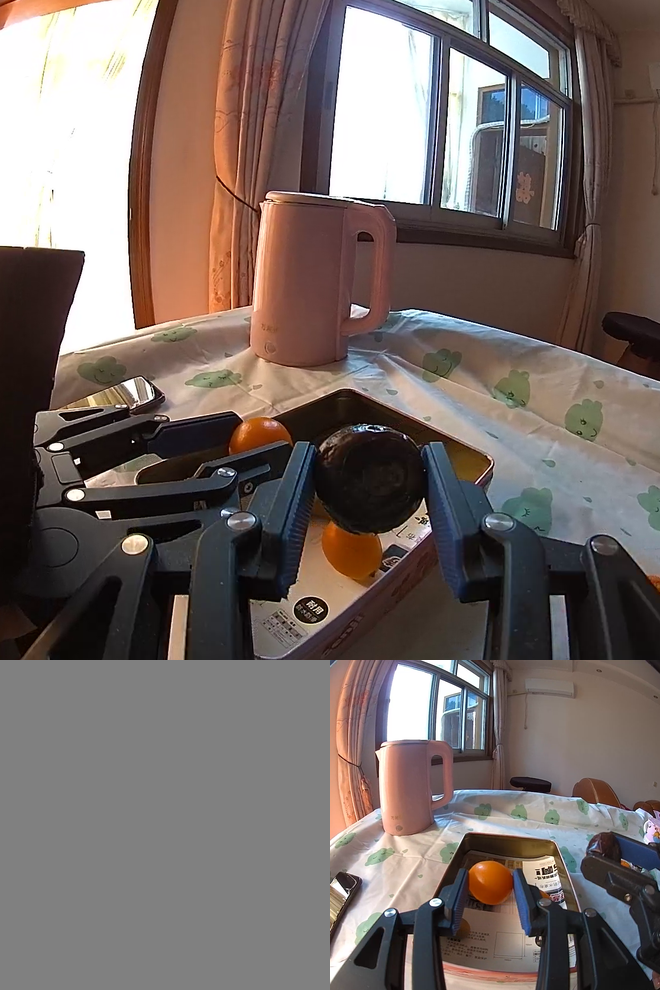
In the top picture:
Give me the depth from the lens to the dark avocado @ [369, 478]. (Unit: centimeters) 10.3 cm
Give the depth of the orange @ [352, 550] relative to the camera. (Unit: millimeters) 173 mm
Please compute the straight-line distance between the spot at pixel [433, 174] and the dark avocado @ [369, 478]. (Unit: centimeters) 153.0 cm
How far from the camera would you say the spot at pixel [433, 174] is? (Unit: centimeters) 139.3 cm
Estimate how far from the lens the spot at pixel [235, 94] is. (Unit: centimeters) 85.6 cm
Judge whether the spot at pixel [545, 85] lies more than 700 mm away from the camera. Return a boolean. True
